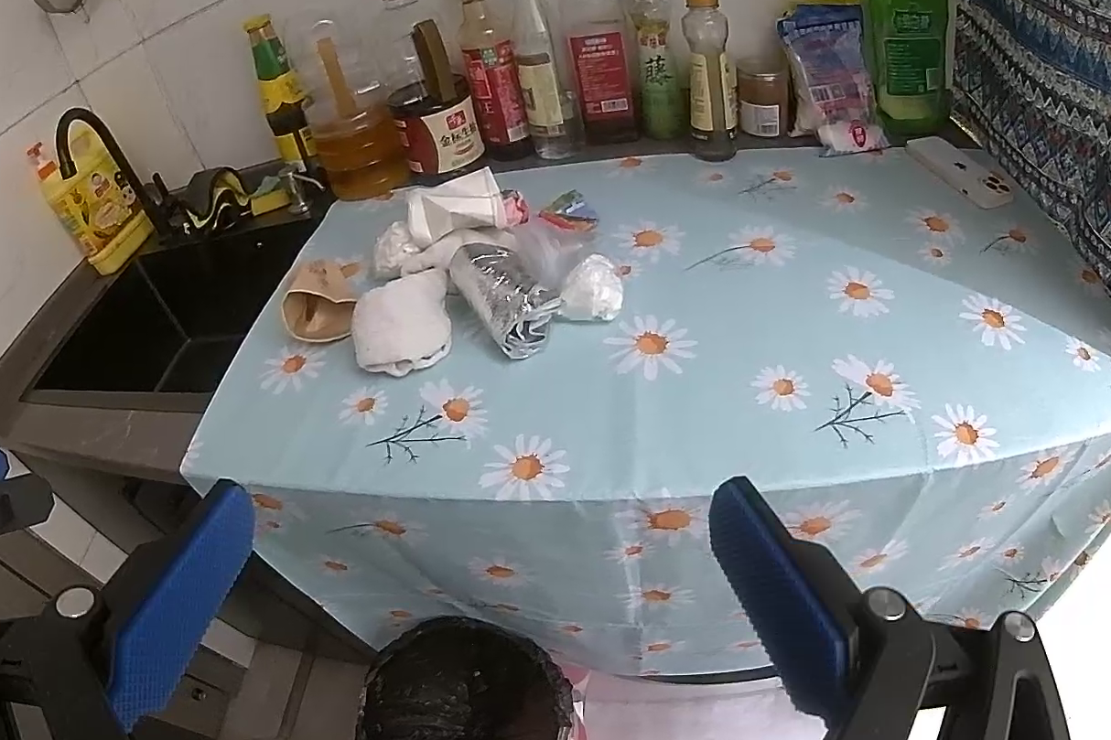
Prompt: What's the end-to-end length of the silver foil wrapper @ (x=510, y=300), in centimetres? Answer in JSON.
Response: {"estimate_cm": 9.4}

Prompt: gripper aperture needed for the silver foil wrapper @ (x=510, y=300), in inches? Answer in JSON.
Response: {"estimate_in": 2.0}

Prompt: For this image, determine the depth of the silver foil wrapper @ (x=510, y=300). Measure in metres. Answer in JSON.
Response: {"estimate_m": 0.397}

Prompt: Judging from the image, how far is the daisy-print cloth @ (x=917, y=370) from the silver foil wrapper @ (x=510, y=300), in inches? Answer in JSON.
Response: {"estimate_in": 12.1}

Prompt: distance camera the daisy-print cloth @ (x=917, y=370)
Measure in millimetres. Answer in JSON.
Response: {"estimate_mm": 308}

